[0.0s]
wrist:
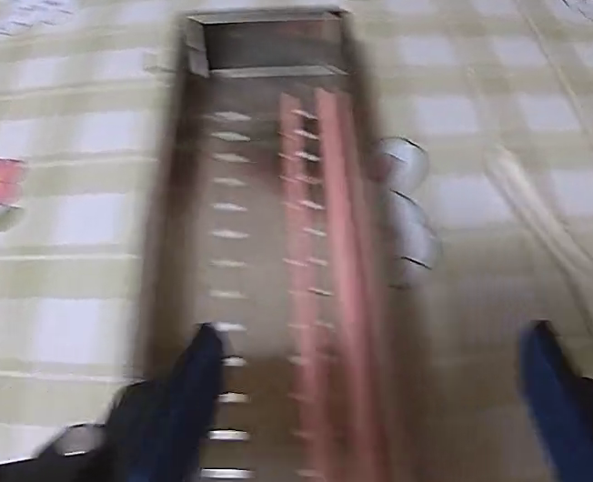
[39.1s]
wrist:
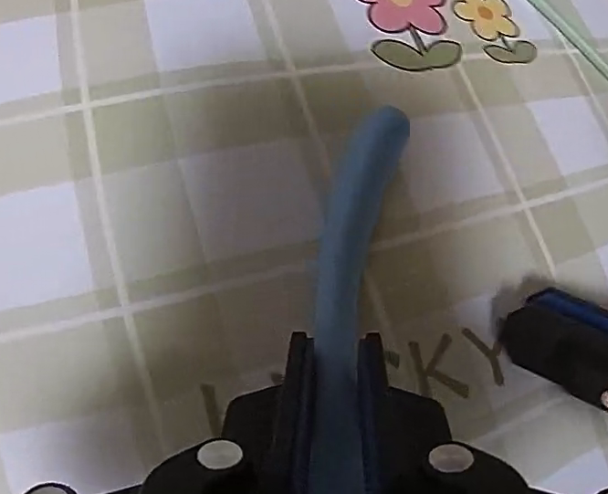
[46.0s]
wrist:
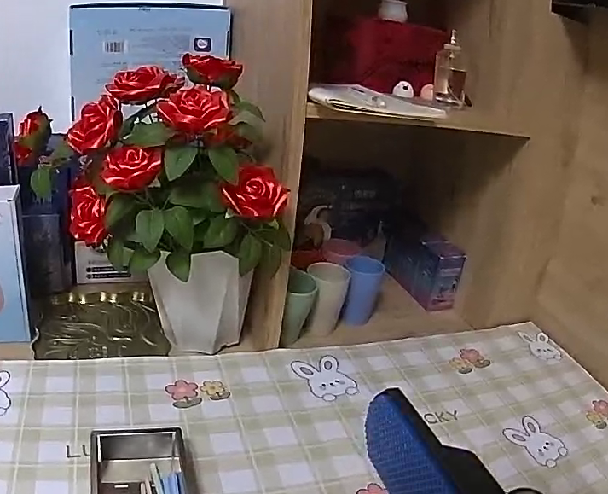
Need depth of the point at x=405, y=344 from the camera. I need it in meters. The camera sees the point at x=405, y=344 at a depth of 0.827 metres.
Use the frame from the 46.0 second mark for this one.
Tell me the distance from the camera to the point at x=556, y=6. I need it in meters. The camera depth at the point at x=556, y=6 is 0.711 metres.
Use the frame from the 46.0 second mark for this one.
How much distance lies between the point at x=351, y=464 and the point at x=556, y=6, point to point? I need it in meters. The real-world distance between the point at x=351, y=464 and the point at x=556, y=6 is approximately 0.727 metres.
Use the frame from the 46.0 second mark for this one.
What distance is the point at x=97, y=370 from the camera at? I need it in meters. From where the picture was taken, the point at x=97, y=370 is about 0.646 metres away.
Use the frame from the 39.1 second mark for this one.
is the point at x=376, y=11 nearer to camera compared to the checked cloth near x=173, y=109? No.
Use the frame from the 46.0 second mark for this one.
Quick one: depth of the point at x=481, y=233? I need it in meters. In camera coordinates, the point at x=481, y=233 has a depth of 0.925 metres.
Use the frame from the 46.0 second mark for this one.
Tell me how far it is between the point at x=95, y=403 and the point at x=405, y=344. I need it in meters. The point at x=95, y=403 and the point at x=405, y=344 are 0.482 metres apart.
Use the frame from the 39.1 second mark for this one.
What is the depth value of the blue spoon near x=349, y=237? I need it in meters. Judging by eye, the blue spoon near x=349, y=237 is 0.146 metres from the camera.
